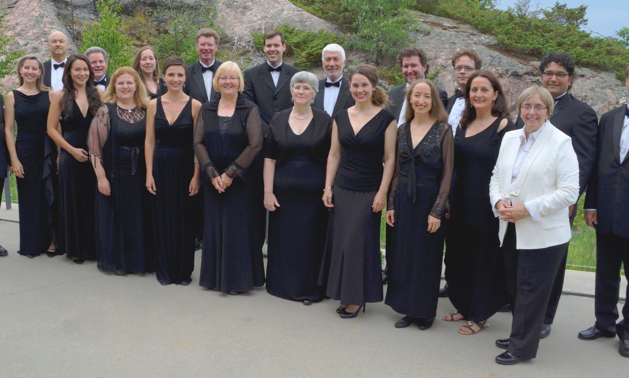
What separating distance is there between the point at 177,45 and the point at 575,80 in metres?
11.1

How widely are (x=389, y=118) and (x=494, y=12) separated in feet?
43.9

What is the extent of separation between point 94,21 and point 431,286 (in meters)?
15.7

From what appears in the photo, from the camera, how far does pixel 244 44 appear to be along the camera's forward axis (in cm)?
1602

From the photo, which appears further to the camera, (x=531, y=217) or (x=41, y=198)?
(x=41, y=198)

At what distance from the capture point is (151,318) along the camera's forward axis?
181 inches

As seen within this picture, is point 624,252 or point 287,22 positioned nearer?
point 624,252

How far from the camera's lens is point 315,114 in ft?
16.8

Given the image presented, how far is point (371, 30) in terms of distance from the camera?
14.6m

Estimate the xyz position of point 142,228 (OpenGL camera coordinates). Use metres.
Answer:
(-1.82, -0.42, -5.79)

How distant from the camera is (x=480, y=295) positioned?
177 inches

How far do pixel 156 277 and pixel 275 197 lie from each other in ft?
5.17

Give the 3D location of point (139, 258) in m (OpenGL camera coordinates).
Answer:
(-1.85, -0.73, -5.77)

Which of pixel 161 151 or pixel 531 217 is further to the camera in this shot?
pixel 161 151

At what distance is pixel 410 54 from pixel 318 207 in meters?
1.86

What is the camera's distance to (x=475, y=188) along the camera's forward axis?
14.4 ft

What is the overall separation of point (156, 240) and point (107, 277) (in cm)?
69

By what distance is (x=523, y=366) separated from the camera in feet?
12.8

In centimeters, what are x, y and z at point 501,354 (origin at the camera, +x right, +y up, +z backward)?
(136, -120, -397)

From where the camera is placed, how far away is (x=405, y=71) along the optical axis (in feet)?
18.6

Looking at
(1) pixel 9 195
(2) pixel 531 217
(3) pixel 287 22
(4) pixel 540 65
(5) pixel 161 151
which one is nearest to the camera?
(2) pixel 531 217

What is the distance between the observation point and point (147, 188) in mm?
5570

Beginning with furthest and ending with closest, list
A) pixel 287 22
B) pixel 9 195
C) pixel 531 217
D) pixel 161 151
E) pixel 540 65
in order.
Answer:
pixel 287 22
pixel 9 195
pixel 161 151
pixel 540 65
pixel 531 217
